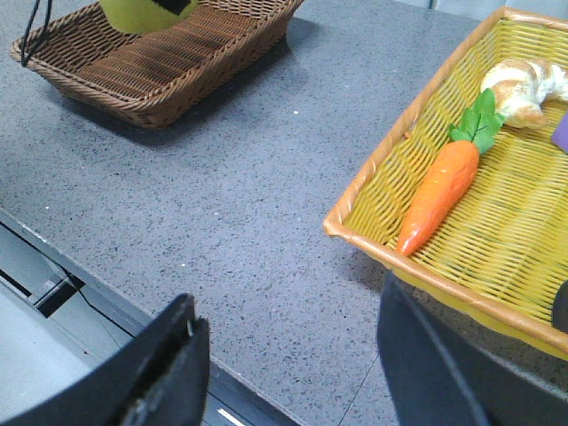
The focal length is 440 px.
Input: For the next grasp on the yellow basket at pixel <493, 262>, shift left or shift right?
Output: right
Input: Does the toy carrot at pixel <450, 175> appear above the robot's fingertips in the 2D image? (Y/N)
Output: Y
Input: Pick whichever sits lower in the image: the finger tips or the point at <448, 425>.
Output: the point at <448, 425>
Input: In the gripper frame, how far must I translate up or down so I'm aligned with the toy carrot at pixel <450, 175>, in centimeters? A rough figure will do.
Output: down 4 cm
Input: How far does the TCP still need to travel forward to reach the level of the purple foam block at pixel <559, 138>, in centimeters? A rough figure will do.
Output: roughly 34 cm
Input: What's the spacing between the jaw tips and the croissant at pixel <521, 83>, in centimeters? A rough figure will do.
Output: roughly 43 cm
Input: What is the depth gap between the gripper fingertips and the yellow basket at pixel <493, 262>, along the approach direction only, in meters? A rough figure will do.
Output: roughly 0.23 m
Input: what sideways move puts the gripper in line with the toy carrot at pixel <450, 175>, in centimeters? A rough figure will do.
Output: right 14 cm
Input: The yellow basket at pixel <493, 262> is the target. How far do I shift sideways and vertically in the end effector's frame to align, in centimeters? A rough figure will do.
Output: right 17 cm and down 10 cm
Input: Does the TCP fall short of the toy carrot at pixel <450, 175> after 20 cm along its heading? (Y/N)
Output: Y
